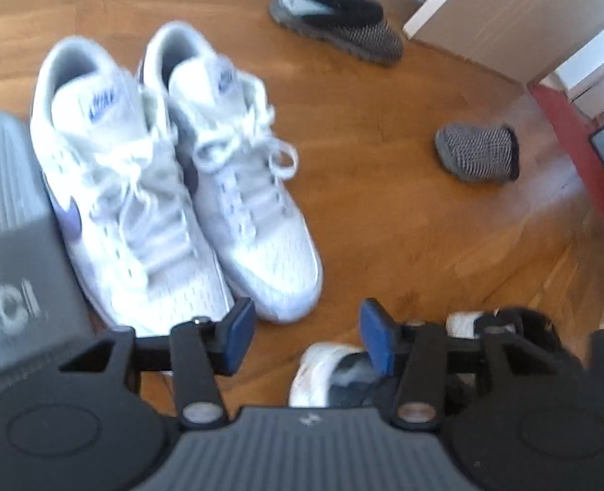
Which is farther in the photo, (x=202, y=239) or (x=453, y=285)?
(x=453, y=285)

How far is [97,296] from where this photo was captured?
8.17 inches

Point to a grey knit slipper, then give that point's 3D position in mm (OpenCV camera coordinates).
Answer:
(339, 23), at (53, -322, 466)

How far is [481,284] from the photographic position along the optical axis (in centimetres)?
45.1

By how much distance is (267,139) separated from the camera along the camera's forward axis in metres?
0.26

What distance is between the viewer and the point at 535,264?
1.833 ft

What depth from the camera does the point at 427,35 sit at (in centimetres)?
67.6

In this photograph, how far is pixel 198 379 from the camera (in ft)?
0.24

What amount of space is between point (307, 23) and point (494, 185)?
411mm

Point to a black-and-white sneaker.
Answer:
[339, 376]

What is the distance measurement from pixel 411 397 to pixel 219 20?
0.49 metres

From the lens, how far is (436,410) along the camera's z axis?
0.204ft

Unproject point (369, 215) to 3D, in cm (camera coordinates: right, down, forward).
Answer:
(7.4, -3.3, 39.7)

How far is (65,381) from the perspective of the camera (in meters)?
0.06

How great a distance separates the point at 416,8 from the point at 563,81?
1.73 m

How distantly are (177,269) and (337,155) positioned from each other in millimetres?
253

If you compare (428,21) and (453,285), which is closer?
(453,285)

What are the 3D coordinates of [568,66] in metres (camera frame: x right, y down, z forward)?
(1.640, -1.070, 1.627)

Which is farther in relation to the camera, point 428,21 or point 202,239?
point 428,21
